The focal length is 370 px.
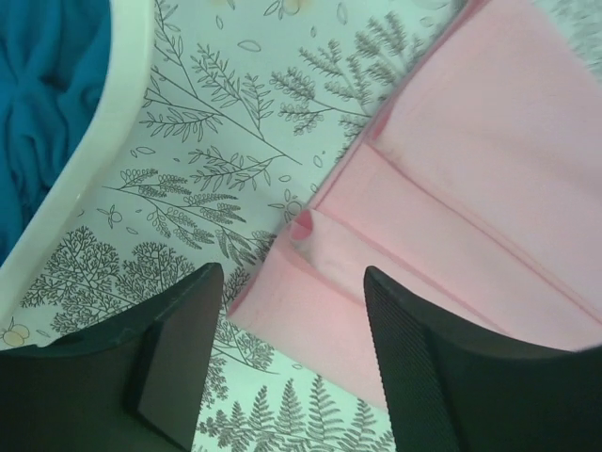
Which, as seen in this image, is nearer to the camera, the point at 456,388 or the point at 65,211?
the point at 456,388

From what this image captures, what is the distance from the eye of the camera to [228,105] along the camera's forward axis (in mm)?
192

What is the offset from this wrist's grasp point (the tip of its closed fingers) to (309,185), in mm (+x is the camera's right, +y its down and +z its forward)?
(11, -43, 60)

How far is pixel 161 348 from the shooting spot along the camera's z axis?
87 millimetres

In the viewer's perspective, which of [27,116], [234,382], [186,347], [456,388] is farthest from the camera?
[234,382]

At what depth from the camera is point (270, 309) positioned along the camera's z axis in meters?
0.224

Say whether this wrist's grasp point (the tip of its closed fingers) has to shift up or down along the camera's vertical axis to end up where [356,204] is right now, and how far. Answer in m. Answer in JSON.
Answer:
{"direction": "up", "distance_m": 0.032}

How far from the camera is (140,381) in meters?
0.076

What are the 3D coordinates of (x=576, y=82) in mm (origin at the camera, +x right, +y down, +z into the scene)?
(169, -88, 217)

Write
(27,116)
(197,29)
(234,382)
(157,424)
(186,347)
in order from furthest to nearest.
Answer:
(234,382) → (197,29) → (27,116) → (186,347) → (157,424)

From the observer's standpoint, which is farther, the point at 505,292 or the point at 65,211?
the point at 505,292

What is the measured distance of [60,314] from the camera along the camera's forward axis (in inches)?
8.12

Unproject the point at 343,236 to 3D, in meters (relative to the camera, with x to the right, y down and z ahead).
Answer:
(0.029, 0.004, 0.213)

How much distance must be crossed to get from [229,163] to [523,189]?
0.597 feet

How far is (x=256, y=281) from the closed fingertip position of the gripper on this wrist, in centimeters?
7.3

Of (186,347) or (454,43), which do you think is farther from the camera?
(454,43)

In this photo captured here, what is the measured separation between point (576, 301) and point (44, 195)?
1.093 ft

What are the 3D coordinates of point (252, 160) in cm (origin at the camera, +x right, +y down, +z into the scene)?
(-2.2, -3.7, 20.1)

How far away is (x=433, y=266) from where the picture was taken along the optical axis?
234 millimetres

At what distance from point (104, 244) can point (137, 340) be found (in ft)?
0.474

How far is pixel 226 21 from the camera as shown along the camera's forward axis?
0.182 meters

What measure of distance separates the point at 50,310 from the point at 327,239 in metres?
0.161

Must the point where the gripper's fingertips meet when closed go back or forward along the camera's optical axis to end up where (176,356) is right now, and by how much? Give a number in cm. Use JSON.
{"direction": "back", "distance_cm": 5.2}

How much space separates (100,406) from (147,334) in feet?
0.065

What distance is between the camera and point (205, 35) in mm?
182

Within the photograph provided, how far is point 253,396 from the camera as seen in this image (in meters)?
0.238

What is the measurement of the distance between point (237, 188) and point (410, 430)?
0.481 ft
